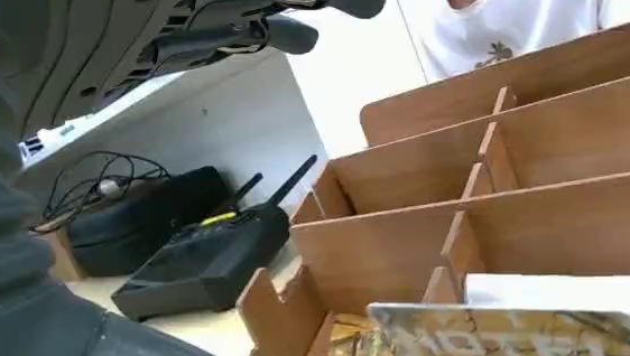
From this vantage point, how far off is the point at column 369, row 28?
19.5 in
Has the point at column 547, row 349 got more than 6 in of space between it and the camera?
nope
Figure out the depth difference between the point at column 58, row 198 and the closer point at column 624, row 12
15.8 in
